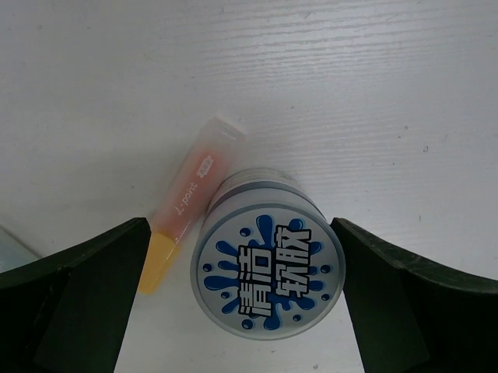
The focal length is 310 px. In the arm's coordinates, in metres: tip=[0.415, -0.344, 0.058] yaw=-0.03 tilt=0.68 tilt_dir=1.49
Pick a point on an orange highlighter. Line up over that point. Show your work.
Orange highlighter: at (205, 169)
Spot straight below the gripper: (239, 223)
Offset right in the picture ~ -0.020 m
Offset up in the picture ~ 0.022 m
Picture right, in the arm's axes = (cos(yaw), sin(yaw)) = (cos(-0.03), sin(-0.03)) = (1.000, -0.030)
Picture up, in the arm's axes = (-sin(yaw), cos(yaw)) = (0.030, 1.000)
Move = offset right * picture right + offset up * picture up = -0.020 * (1.000, -0.030) + 0.022 * (0.030, 1.000) = (-0.019, 0.023) m
Target = tip + move = (0.415, -0.344) + (-0.019, 0.023) = (0.396, -0.321) m
Distance to move = sqrt((-0.019)**2 + 0.023**2) = 0.030 m
Already lined up (within 0.02 m)? 0.030 >= 0.02, so no
